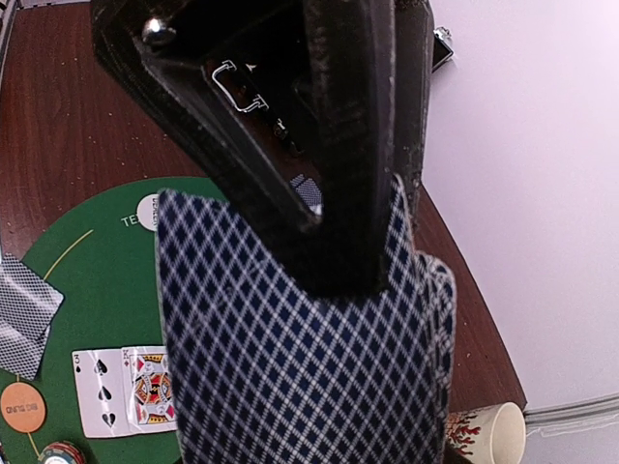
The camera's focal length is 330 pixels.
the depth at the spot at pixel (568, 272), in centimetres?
46.3
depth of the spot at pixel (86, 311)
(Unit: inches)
10.4
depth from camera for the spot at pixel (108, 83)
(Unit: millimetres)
382
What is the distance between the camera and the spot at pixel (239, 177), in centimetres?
6.2
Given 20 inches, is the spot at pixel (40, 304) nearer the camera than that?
yes
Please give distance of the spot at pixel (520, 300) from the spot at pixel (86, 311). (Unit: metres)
0.692
